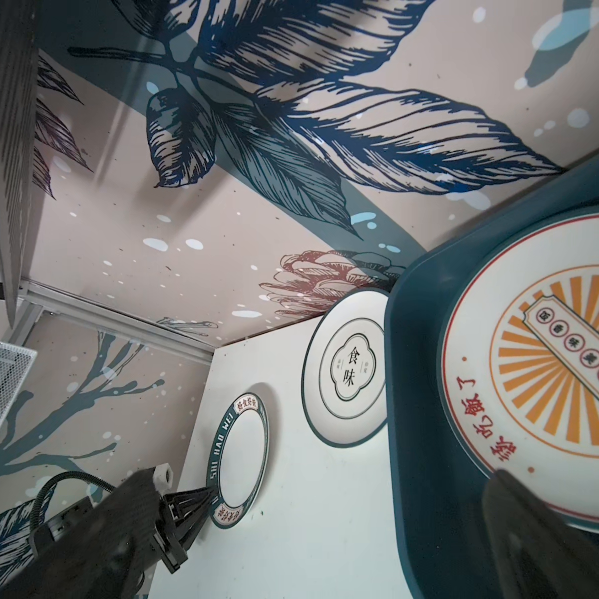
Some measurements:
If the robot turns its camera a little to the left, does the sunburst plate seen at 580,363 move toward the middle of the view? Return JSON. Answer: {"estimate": "no"}
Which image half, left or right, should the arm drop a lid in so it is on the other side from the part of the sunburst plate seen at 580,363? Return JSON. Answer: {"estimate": "left"}
